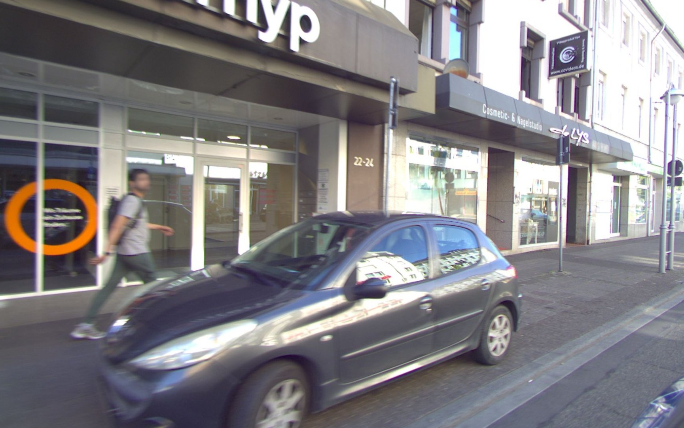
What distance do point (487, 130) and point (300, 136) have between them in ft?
15.7

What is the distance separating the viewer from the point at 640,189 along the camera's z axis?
21101 millimetres

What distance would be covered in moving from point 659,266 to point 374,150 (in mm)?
8129

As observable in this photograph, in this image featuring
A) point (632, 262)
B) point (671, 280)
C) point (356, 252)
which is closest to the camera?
point (356, 252)

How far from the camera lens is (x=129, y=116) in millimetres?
7228

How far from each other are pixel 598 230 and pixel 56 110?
1827cm

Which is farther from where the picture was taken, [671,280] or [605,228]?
[605,228]

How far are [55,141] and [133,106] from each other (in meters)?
1.25

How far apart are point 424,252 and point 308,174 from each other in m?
4.52

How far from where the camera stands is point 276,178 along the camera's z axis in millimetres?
10879

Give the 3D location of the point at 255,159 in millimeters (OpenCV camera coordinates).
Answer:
(-1765, -1076, 8027)

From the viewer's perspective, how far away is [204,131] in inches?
340

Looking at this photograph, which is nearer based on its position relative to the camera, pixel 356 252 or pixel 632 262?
pixel 356 252

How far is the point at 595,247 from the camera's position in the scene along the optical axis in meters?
14.0

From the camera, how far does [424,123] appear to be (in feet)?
29.2

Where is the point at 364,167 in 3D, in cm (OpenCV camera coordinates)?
(45, -90, 789)

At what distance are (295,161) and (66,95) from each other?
417 centimetres

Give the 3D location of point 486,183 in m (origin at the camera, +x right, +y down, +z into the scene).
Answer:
(4.57, -0.92, 12.34)

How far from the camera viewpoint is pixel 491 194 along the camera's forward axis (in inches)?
480

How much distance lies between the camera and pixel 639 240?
17453 mm

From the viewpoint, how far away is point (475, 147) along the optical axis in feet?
34.4

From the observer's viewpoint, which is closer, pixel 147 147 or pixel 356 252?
pixel 356 252

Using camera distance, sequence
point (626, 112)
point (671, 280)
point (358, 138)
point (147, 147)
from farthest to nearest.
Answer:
point (626, 112) → point (671, 280) → point (358, 138) → point (147, 147)
